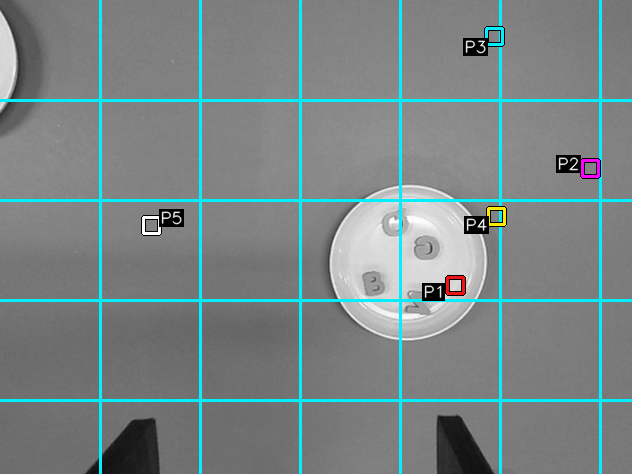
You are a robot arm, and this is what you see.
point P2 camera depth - 59.8 centimetres.
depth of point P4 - 60.9 centimetres.
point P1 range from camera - 61.4 centimetres.
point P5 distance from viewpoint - 63.2 centimetres.
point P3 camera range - 59.2 centimetres.
